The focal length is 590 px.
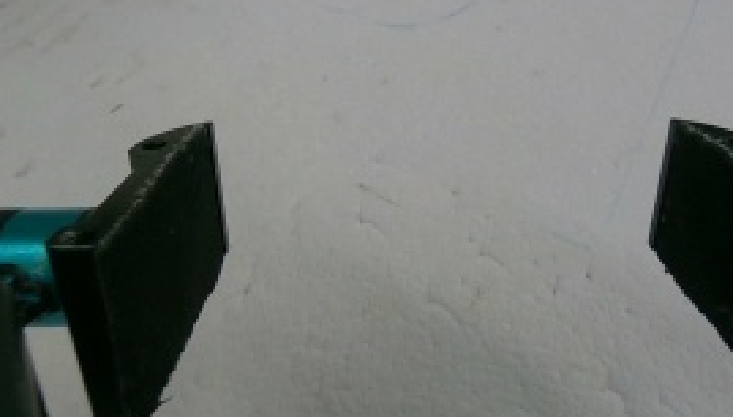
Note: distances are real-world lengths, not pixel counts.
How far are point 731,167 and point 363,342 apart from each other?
0.290 feet

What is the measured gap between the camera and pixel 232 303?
150mm

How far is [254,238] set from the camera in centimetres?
16.0

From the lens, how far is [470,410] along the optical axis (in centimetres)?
13.4

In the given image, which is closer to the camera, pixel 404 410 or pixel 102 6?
pixel 404 410

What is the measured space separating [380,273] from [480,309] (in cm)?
2.7

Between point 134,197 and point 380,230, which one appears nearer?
point 134,197

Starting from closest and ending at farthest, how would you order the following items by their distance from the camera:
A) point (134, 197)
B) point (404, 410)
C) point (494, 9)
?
point (134, 197), point (404, 410), point (494, 9)

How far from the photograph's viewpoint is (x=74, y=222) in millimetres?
82

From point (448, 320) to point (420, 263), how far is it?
1.7cm

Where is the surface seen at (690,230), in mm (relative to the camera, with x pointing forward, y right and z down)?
(94, 53, 4)

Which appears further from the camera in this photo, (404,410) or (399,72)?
(399,72)

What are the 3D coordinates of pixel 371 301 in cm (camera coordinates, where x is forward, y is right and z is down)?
(14.9, 0.2, 2.3)

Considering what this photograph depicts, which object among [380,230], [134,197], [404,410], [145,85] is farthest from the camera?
[145,85]

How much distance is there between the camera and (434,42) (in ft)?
0.664

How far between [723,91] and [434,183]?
10.4 centimetres

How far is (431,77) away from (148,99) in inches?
3.57

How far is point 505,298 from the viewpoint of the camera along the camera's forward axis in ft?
0.487

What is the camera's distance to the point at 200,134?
0.100 meters

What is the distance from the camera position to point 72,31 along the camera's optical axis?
0.686ft

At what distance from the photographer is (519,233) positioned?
15.9 cm

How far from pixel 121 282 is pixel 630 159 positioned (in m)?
0.148

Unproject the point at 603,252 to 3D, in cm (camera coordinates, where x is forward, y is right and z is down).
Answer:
(15.5, 6.3, 1.2)
